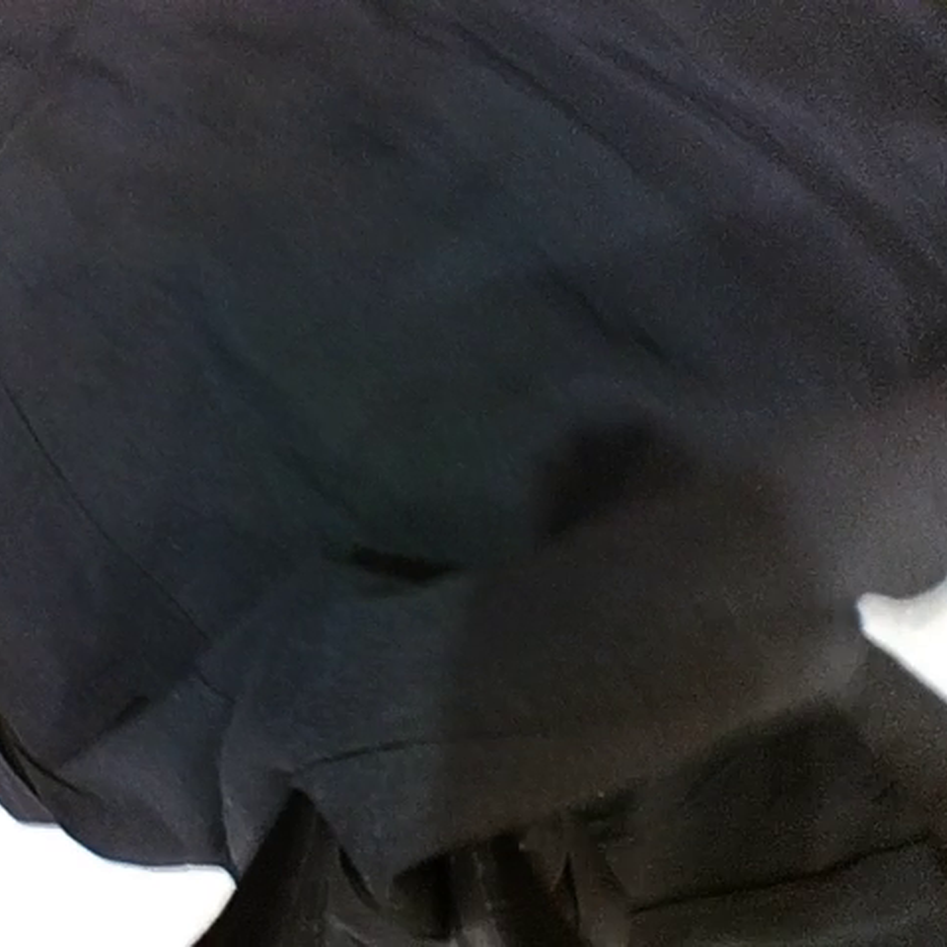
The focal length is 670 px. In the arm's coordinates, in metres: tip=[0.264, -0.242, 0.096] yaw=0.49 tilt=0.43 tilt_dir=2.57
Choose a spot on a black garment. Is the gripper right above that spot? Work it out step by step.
Black garment: pixel (407, 419)
Going straight down, the gripper lands at: (459, 641)
Offset right in the picture ~ -0.014 m
Offset up in the picture ~ 0.059 m
Picture right, in the arm's axes = (cos(yaw), sin(yaw)) = (cos(0.49), sin(0.49)) = (0.882, 0.471)
Picture up, in the arm's axes = (-sin(yaw), cos(yaw)) = (-0.471, 0.882)
Move = offset right * picture right + offset up * picture up = -0.014 * (0.882, 0.471) + 0.059 * (-0.471, 0.882) = (-0.040, 0.045) m
New position = tip + move = (0.264, -0.242) + (-0.040, 0.045) = (0.224, -0.197) m
Distance to move = sqrt((-0.040)**2 + 0.045**2) = 0.060 m
Lined up (within 0.02 m)? 0.060 >= 0.02, so no
